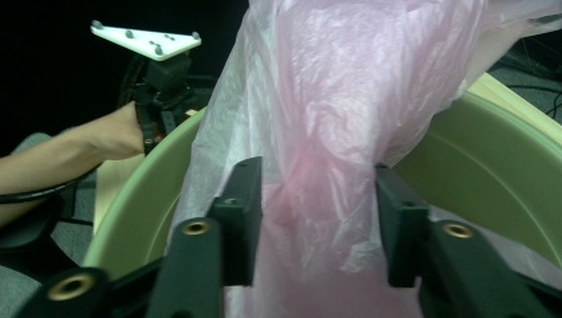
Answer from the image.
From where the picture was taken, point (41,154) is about 0.343 meters away.
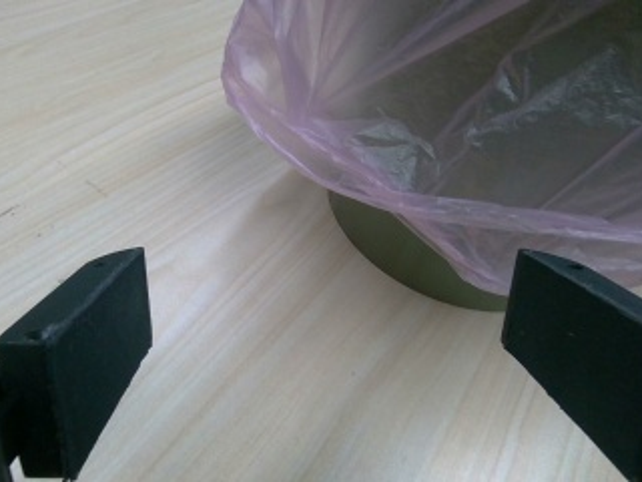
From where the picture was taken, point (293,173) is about 0.278 meters away.
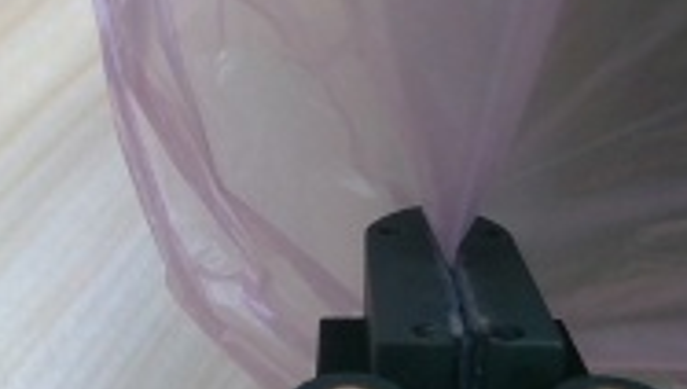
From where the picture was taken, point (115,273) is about 0.229 meters away.
